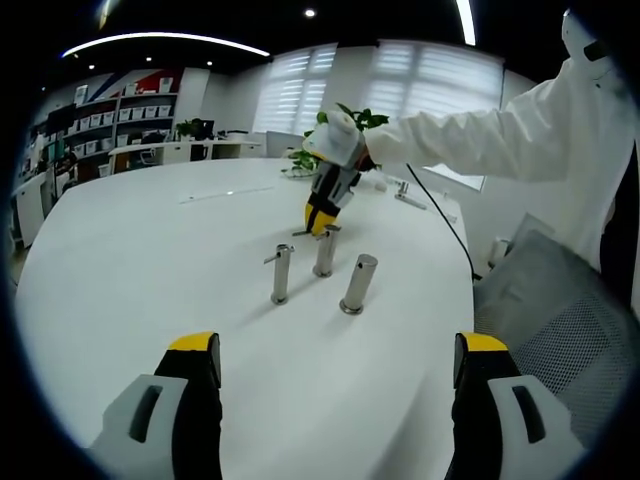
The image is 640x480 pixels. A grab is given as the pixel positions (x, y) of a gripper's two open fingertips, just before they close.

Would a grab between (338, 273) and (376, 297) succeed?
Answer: Yes

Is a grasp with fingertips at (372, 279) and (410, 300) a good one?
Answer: No

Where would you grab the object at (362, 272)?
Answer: [[340, 277], [378, 291]]

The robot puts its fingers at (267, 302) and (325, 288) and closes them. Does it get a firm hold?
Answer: No

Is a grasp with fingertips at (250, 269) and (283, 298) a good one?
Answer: Yes

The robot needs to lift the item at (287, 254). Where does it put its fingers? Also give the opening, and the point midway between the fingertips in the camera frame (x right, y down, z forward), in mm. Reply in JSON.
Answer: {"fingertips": [[258, 262], [296, 292]], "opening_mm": 56, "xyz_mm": [-55, 30, 194]}

